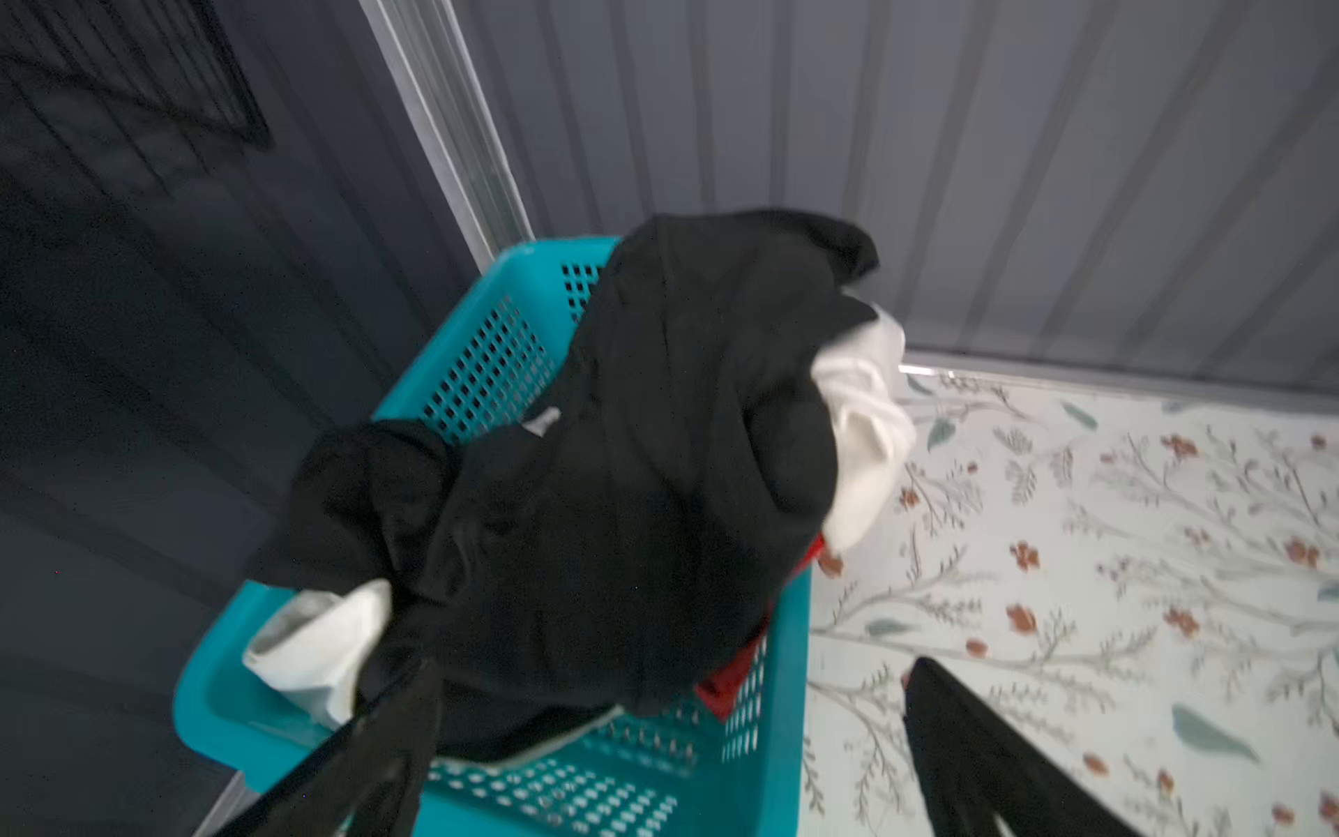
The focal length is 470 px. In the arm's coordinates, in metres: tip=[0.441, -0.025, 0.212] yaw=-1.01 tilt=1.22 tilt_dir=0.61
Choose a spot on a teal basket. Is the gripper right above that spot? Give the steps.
Teal basket: pixel (671, 774)
Spot straight below the gripper: (715, 808)
Offset right in the image ≈ -0.022 m
Offset up in the image ≈ 0.014 m
Image right, in the arm's axes = (cos(yaw), sin(yaw)) = (cos(-1.01), sin(-1.01)) = (0.532, -0.847)
Image up, in the arm's axes = (-sin(yaw), cos(yaw)) = (0.847, 0.532)
Move = offset right × image right + offset up × image up = -0.022 × (0.532, -0.847) + 0.014 × (0.847, 0.532) = (0.000, 0.026) m
New position = tip + move = (0.441, -0.025) + (0.000, 0.026) = (0.441, 0.001) m
Length of the move = √(0.000² + 0.026²) = 0.026 m
Lined up (within 0.02 m)? 0.026 ≥ 0.02, so no
